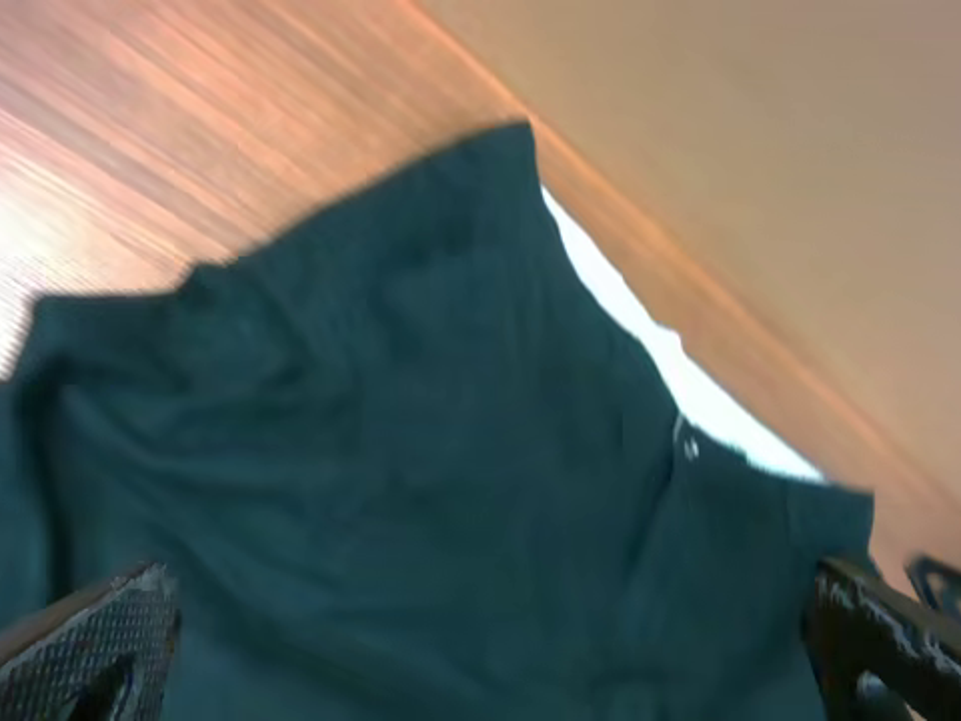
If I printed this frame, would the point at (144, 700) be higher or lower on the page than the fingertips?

lower

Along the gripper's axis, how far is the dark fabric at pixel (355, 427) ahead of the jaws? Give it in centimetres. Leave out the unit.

21.0

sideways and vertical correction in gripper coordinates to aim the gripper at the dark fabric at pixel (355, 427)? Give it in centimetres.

left 7.1 / down 10.3

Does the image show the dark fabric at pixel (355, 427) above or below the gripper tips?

above

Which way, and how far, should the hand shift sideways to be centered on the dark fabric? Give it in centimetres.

left 7.1

